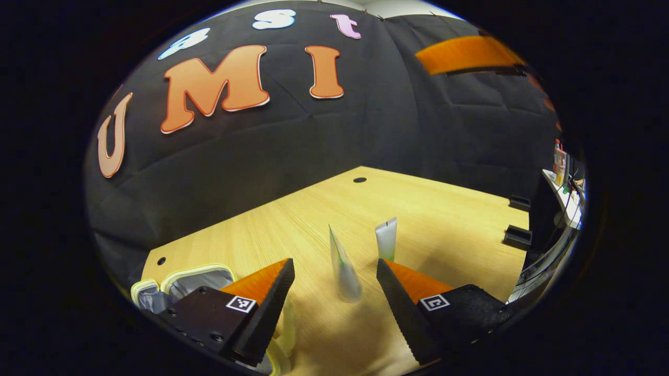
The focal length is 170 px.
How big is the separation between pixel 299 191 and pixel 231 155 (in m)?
0.318

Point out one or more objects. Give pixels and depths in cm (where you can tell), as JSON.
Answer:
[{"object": "pale tube", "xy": [387, 239]}, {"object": "white-and-green tube", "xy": [343, 268]}, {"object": "wooden table", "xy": [449, 219], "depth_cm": 34.9}, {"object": "small suitcase", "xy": [194, 277]}, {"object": "shelf", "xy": [571, 207]}]

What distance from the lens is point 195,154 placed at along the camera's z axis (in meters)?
0.398

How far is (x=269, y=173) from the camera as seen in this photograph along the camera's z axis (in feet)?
1.899

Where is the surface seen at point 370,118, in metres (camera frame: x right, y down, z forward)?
(0.177, -0.407, 0.740)

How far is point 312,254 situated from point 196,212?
0.475 m

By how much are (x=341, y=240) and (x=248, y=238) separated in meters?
0.260

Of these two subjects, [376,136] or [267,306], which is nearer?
[267,306]

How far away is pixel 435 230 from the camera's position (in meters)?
0.328

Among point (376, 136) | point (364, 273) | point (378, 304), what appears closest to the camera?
point (378, 304)

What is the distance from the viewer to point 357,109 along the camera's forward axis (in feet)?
2.243

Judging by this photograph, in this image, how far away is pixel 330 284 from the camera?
242mm

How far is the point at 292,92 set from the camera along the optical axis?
0.494 meters

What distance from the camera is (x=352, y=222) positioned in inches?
16.73

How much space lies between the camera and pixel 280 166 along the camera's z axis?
592mm

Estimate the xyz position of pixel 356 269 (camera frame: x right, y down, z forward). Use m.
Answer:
(0.040, 0.161, 0.274)

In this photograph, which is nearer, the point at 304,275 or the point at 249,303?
the point at 249,303

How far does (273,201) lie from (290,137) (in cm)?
28.7
